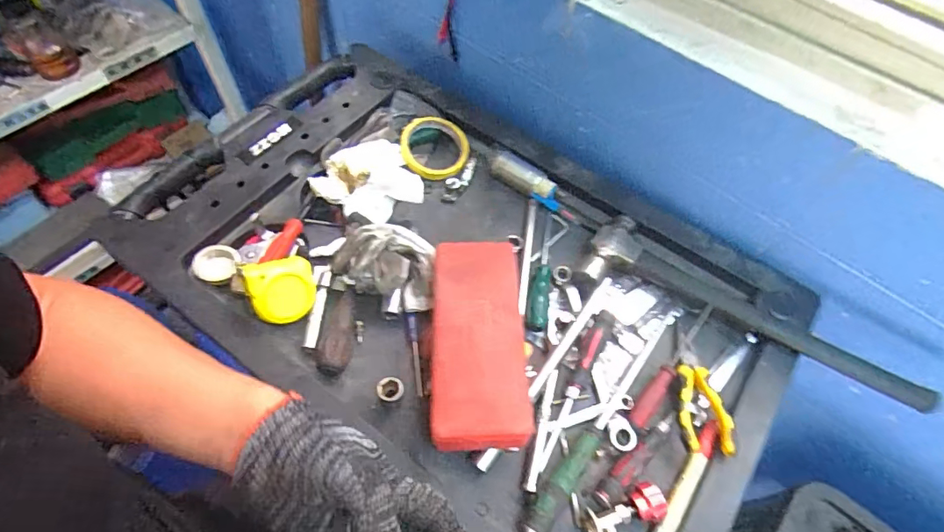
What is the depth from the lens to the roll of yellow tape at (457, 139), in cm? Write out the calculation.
Edges: (399, 148), (470, 148)
Actual span across the view ~ 9.7 cm
Apparent span = 470 - 399 = 71 px
Focal length ~ 500 px
Depth = focal length * actual span / apparent span = 500 * 9.7 / 71 = 68.3 cm
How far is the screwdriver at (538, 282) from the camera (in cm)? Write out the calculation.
Edges: (547, 218), (537, 332)
Actual span across the view ~ 13.9 cm
Apparent span = sqrt((547 - 537)**2 + (332 - 218)**2) = 114 px
Depth = focal length * actual span / apparent span = 500 * 13.9 / 114 = 61.0 cm
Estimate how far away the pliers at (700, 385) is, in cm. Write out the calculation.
Edges: (684, 355), (690, 451)
Actual span across the view ~ 10.3 cm
Apparent span = sqrt((690 - 684)**2 + (451 - 355)**2) = 96 px
Depth = focal length * actual span / apparent span = 500 * 10.3 / 96 = 53.6 cm
